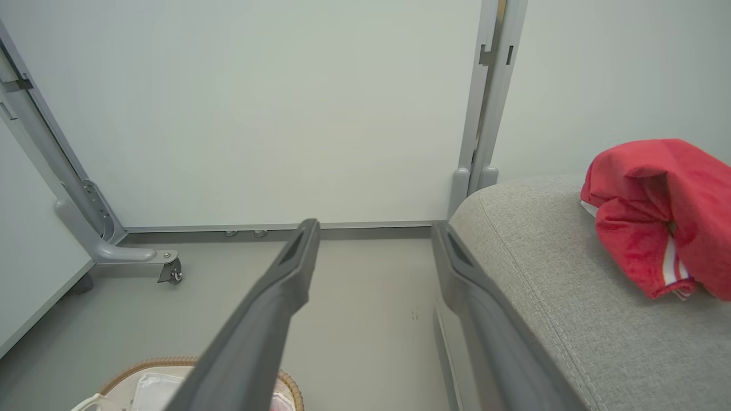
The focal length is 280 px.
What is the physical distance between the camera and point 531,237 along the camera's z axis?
313mm

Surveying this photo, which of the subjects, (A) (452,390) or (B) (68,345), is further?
(B) (68,345)

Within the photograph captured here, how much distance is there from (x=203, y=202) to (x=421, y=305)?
2.016 feet

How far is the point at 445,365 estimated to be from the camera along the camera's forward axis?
20.62 inches

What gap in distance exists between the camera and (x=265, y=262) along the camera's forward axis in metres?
0.765

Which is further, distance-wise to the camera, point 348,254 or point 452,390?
point 348,254

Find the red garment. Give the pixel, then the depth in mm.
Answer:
(657,212), 226 mm

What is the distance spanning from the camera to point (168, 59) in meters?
0.555

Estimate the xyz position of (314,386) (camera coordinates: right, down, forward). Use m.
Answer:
(-0.091, 0.332, 0.501)

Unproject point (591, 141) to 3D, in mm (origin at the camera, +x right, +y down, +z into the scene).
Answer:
(531, -146, 644)

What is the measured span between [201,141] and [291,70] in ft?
0.908

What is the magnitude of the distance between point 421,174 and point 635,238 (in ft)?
1.590

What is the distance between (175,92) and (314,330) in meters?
0.590

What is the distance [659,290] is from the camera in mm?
205

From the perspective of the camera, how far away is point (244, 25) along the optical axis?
0.524 metres

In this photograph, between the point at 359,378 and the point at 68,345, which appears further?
the point at 68,345

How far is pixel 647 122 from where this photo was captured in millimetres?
615

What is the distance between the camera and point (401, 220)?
0.770m
